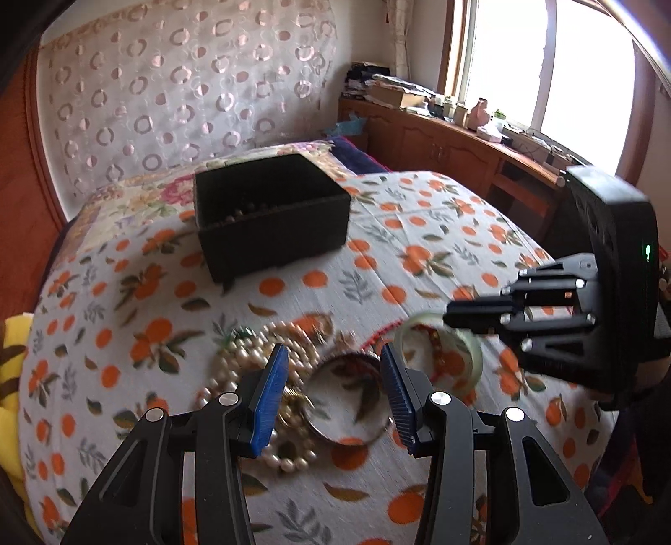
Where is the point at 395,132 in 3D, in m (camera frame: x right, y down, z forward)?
(0.410, -1.041, 1.506)

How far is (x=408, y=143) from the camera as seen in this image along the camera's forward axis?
1455mm

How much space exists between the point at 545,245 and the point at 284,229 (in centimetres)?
77.7

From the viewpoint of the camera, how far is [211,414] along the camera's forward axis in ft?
0.213

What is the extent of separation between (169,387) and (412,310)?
0.625 ft

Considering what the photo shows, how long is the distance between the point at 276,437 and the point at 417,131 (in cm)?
169.8

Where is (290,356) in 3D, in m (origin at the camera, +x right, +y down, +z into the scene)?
(-0.029, 0.046, 0.162)

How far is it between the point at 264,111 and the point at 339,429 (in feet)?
7.040

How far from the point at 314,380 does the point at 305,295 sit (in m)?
0.072

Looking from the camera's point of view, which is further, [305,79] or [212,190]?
[305,79]

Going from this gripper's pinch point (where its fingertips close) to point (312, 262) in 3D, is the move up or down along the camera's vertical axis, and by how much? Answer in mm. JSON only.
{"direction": "up", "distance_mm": 55}

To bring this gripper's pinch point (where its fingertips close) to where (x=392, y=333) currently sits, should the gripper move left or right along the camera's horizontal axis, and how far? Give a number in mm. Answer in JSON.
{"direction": "right", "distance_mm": 42}

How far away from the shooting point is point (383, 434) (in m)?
0.133

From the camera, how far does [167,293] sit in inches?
7.56

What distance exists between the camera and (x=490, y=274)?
24.0cm

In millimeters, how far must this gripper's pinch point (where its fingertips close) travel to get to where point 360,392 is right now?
42

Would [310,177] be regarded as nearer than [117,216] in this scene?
Yes

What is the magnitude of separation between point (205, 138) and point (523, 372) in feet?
7.061

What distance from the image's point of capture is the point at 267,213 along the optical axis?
18.0cm

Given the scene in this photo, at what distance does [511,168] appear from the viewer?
97.1 centimetres

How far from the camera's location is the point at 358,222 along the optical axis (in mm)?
280

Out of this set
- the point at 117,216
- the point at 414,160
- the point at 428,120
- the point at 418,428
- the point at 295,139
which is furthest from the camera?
the point at 295,139

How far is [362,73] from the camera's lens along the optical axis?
1.550m

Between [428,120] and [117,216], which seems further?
[428,120]

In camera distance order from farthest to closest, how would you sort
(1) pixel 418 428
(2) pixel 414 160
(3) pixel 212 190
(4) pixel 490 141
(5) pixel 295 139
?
(5) pixel 295 139 → (2) pixel 414 160 → (4) pixel 490 141 → (3) pixel 212 190 → (1) pixel 418 428

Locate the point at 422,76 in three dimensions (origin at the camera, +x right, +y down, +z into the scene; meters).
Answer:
(0.692, -1.648, 1.449)

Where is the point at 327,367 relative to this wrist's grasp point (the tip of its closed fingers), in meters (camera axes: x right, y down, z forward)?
(-0.005, 0.019, 0.032)
